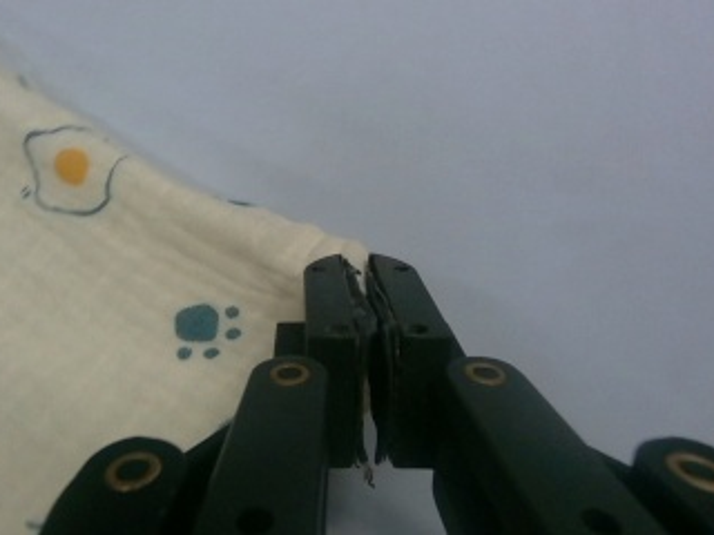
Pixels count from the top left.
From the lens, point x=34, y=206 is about 12 centimeters away.
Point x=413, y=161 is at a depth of 15 centimeters.
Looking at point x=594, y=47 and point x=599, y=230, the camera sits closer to point x=599, y=230.
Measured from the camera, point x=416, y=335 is 8 centimeters away.
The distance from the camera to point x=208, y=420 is 9 centimeters.
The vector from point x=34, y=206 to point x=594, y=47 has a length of 18 centimeters.
